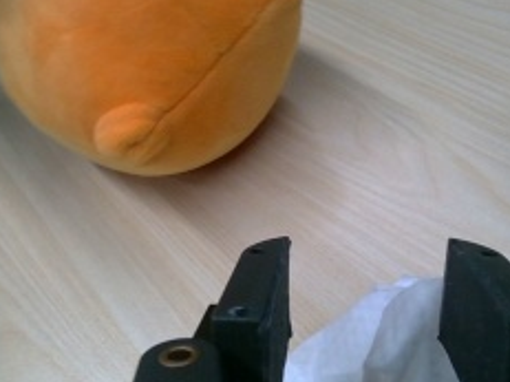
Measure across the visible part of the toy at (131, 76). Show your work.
Real span ≈ 11.6 cm
Edge pixels: (1, 76), (285, 76)
Apparent span = 285 − 1 = 284 px
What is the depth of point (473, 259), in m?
0.090
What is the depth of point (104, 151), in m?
0.185
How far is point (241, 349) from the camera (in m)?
0.073
